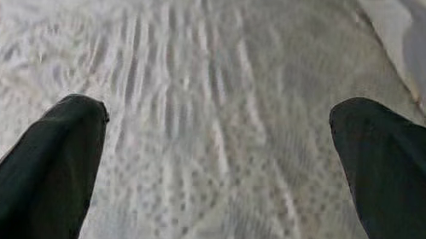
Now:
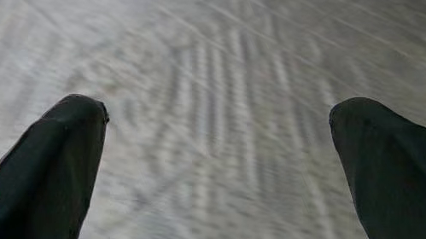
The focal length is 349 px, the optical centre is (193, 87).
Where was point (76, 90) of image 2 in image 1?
[11, 59]
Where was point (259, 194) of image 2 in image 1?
[165, 134]
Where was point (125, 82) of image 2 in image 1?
[58, 51]
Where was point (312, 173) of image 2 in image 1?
[217, 116]
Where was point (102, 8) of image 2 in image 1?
out of view
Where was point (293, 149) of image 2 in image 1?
[202, 98]
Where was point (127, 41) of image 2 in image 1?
[64, 17]
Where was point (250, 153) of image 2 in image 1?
[163, 102]
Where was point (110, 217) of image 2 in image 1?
hidden
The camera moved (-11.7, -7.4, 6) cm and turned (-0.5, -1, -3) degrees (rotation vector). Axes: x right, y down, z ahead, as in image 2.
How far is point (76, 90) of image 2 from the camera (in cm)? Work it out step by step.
Match in image 1: (11, 59)
Lens distortion: small
With the camera's turn undone = (11, 59) rotated by (0.5, 1, 3) degrees = (20, 47)
Disparity in x = 20 - 76 = -56 px
Pixels from centre = 20 - 193 = -173 px
Depth = (focal length * move right - pixels from centre * move ahead) / disparity = (349 * (-11.7) - (-173) * 6) / (-56) = (-4083.3 - (-1038)) / (-56) = -3045.3 / (-56) = 54.4 cm
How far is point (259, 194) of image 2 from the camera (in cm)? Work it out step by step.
Match in image 1: (165, 134)
Lens distortion: small
With the camera's turn undone = (165, 134) rotated by (0.5, 1, 3) degrees = (169, 129)
Disparity in x = 169 - 259 = -90 px
Pixels from centre = 169 - 193 = -24 px
Depth = (focal length * move right - pixels from centre * move ahead) / disparity = (349 * (-11.7) - (-24) * 6) / (-90) = (-4083.3 - (-144)) / (-90) = -3939.3 / (-90) = 43.8 cm
